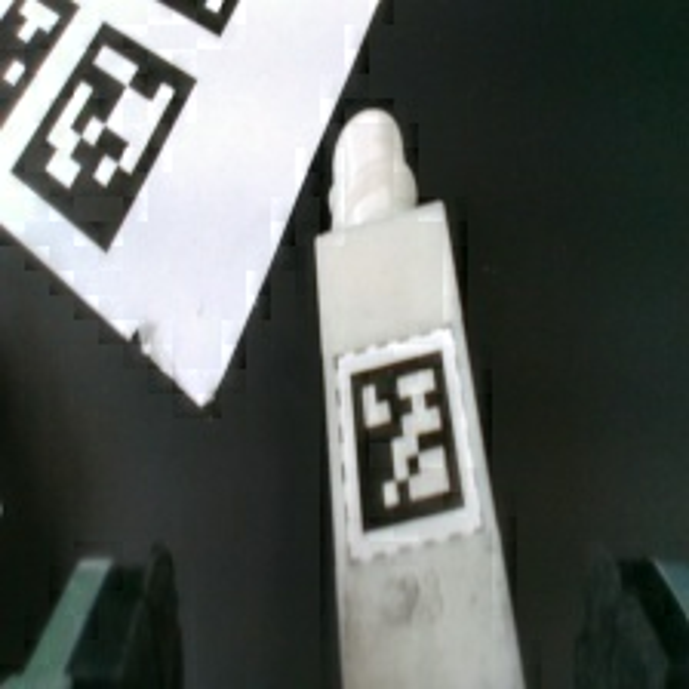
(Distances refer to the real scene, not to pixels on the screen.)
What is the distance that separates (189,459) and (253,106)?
0.075 meters

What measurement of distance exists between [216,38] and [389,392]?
0.123 metres

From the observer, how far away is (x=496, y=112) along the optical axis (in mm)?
161

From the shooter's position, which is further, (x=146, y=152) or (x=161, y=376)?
(x=146, y=152)

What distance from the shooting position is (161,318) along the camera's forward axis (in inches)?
5.77

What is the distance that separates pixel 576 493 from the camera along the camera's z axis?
4.76 inches

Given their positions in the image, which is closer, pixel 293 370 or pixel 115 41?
pixel 293 370

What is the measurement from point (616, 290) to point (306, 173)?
95 millimetres

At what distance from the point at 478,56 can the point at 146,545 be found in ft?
0.446

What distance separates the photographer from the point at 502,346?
5.30 inches

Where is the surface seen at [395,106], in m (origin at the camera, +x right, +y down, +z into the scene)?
(0.016, -0.044, 0.165)

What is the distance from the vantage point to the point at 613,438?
124 mm

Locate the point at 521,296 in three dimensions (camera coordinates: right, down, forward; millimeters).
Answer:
(49, -7, 139)

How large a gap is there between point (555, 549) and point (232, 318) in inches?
3.71

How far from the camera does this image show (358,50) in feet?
0.572

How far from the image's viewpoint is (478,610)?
8.3 centimetres

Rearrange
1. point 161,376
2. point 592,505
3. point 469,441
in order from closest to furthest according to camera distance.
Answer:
point 469,441, point 592,505, point 161,376

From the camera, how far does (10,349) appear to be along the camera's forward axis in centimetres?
14.8

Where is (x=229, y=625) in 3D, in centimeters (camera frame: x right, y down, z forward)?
(-2.9, 3.9, 11.8)

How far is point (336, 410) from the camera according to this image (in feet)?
0.321

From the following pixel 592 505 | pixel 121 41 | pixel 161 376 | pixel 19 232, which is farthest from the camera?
pixel 121 41

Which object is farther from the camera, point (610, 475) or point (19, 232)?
point (19, 232)

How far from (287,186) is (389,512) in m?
0.086
